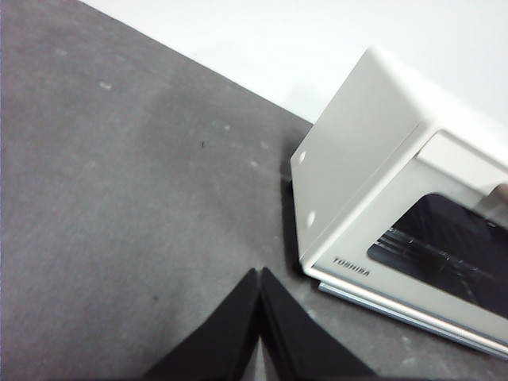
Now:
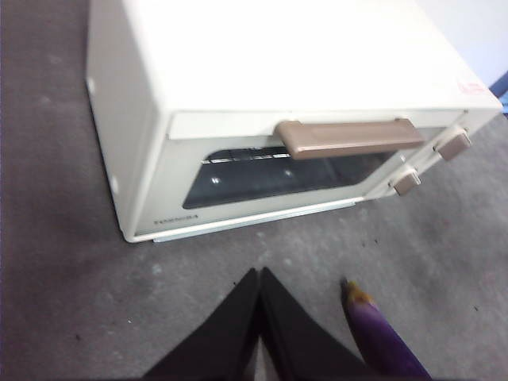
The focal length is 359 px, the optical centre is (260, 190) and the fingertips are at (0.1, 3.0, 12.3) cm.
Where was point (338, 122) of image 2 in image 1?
out of view
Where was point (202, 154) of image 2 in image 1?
[423, 191]
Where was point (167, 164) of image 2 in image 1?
[394, 186]
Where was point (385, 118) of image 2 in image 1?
out of view
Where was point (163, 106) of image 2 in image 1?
[434, 122]
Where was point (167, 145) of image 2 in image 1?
[409, 164]
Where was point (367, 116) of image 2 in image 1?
out of view
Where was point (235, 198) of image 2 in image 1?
[411, 270]
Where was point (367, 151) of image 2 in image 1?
out of view
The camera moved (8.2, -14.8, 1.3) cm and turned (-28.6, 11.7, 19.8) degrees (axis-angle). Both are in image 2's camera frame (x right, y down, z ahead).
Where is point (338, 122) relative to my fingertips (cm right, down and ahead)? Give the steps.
Match in image 1: out of view, so can't triangulate
Depth ~ 26.8 cm
Right of the camera = (x - centre x) * depth / focal length = (338 - 260) * 26.8 / 359 = 5.8 cm
Down from the camera = (y - centre y) * depth / focal length = (122 - 190) * 26.8 / 359 = -5.1 cm
Offset = (right, down, depth) - fingertips = (5.8, -5.1, 26.8) - (0.1, 3.0, 12.3) = (5.7, -8.1, 14.5) cm
Would closing now pinch that exact spot? no
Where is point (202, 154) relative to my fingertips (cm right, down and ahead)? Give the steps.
Match in image 1: (423, 191)
Lens distortion: small
Without the rotation = (423, 191) rotated by (28.6, -11.7, -19.8) degrees = (317, -46)
Shift in y = -46 - 154 = -200 px
Pixels from centre = -46 - 190 = -236 px
Depth = (focal length * move down - pixels from centre * move ahead) / shift = (359 * (-14.8) - (-236) * 1.3) / (-200) = (-5313.2 - (-306.8)) / (-200) = -5006.4 / (-200) = 25.0 cm
Right of the camera = (x - centre x) * depth / focal length = (202 - 260) * 25.0 / 359 = -4.0 cm
Down from the camera = (y - centre y) * depth / focal length = (154 - 190) * 25.0 / 359 = -2.5 cm
Offset = (right, down, depth) - fingertips = (-4.0, -2.5, 25.0) - (0.1, 3.0, 12.3) = (-4.1, -5.5, 12.7) cm
Would closing now pinch that exact spot? no
